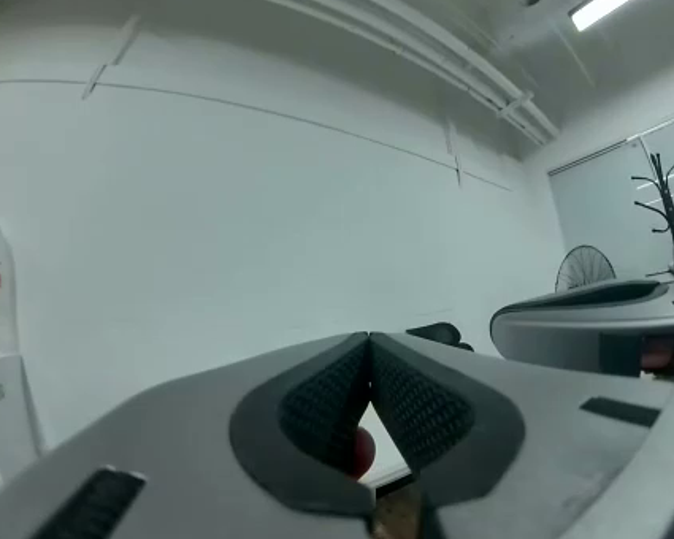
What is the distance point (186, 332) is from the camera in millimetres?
944

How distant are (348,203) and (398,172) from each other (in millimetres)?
489

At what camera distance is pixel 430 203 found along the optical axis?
1.55 metres

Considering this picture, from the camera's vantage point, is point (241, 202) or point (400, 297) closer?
point (241, 202)

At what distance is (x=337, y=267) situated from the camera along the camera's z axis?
1230mm

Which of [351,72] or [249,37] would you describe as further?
[351,72]

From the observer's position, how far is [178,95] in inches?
38.06

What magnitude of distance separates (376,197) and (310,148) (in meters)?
0.49

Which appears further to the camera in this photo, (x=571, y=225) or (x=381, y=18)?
(x=571, y=225)

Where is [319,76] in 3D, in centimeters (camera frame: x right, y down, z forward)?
(-15.9, -131.4, 131.9)

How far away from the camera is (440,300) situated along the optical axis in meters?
1.47

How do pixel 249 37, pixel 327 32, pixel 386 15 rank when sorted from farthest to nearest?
pixel 327 32
pixel 249 37
pixel 386 15

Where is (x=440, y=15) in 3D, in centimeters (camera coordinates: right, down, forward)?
(85.7, -218.8, 121.7)

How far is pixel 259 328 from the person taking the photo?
3.479 ft

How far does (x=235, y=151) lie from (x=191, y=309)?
774 mm

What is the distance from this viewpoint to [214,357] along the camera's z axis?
97.7 cm

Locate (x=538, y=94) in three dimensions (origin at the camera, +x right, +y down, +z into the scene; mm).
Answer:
(2505, -2079, 1819)

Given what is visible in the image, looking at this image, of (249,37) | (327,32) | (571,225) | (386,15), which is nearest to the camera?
(386,15)

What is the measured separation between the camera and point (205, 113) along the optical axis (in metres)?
1.02

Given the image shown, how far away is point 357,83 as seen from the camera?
4.732 feet

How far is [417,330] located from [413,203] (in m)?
0.80

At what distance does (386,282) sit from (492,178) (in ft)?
5.60

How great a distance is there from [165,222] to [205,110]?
2.089ft
